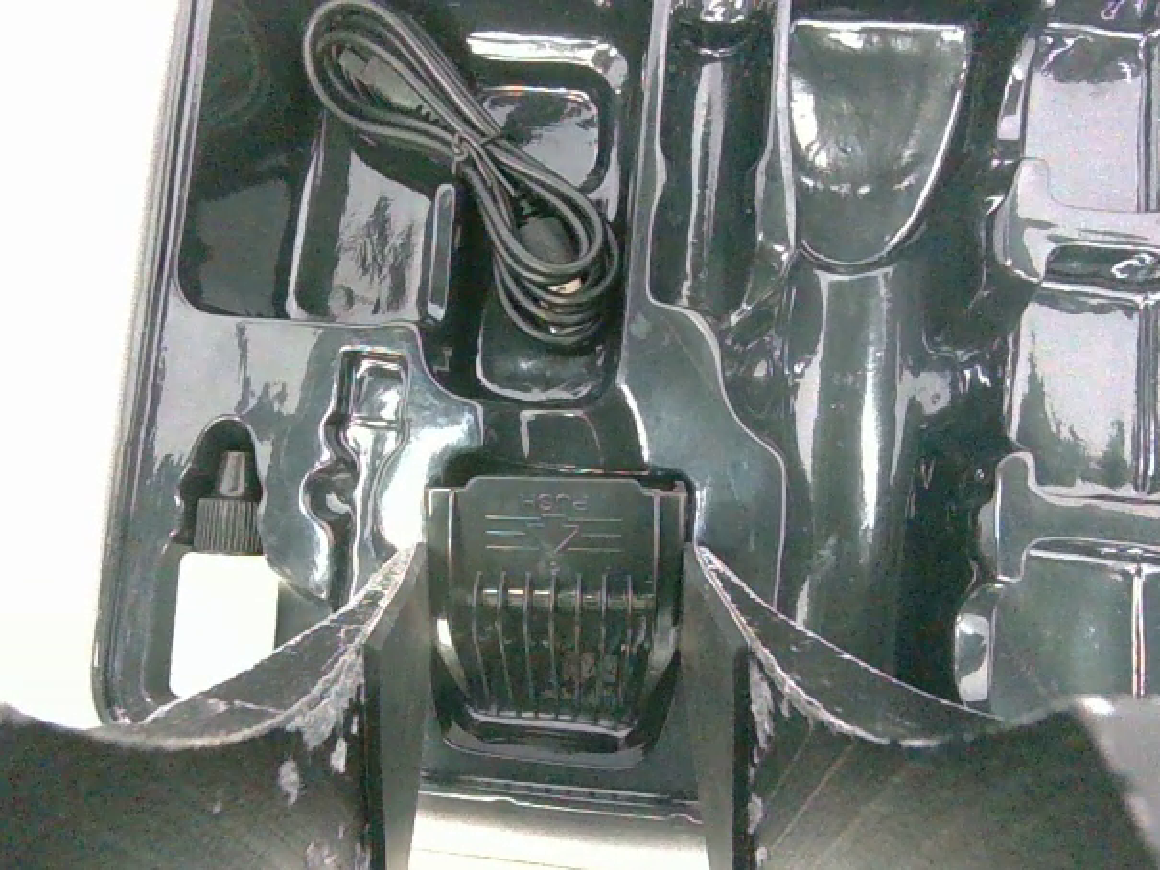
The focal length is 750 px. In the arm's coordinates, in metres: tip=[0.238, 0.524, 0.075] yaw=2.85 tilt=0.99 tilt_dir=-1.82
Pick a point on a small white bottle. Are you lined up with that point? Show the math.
Small white bottle: pixel (227, 583)
Going straight down, the gripper lands at: (562, 566)
Offset right in the picture ≈ -0.074 m
Offset up in the picture ≈ -0.004 m
Picture right, in the arm's axes = (cos(yaw), sin(yaw)) = (cos(2.85), sin(2.85)) = (-0.958, 0.287)
Picture up, in the arm's axes = (-sin(yaw), cos(yaw)) = (-0.287, -0.958)
Move = offset right × picture right + offset up × picture up = -0.074 × (-0.958, 0.287) + (-0.004) × (-0.287, -0.958) = (0.072, -0.017) m
Target = tip + move = (0.238, 0.524) + (0.072, -0.017) = (0.310, 0.507) m
Length of the move = √(0.072² + (-0.017)²) = 0.074 m
Lined up (within 0.02 m)? 0.074 ≥ 0.02, so no
